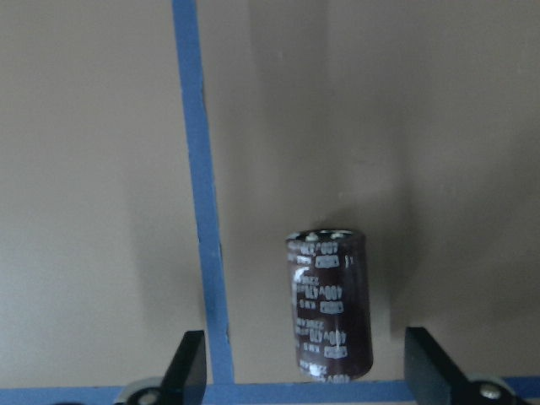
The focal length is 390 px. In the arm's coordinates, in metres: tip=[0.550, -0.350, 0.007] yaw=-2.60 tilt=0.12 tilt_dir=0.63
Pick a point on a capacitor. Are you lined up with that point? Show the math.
Capacitor: pixel (329, 303)
Going straight down, the gripper lands at: (302, 343)
Offset right in the image ~ 0.010 m
Offset up in the image ~ 0.025 m
Image right, in the arm's axes = (cos(yaw), sin(yaw)) = (cos(-2.60), sin(-2.60)) = (-0.857, -0.516)
Image up, in the arm's axes = (-sin(yaw), cos(yaw)) = (0.516, -0.857)
Move = offset right * image right + offset up * image up = 0.010 * (-0.857, -0.516) + 0.025 * (0.516, -0.857) = (0.004, -0.027) m
Target = tip + move = (0.550, -0.350) + (0.004, -0.027) = (0.554, -0.377) m
Length of the move = sqrt(0.004**2 + (-0.027)**2) = 0.027 m
Lined up (within 0.02 m)? 0.027 >= 0.02, so no
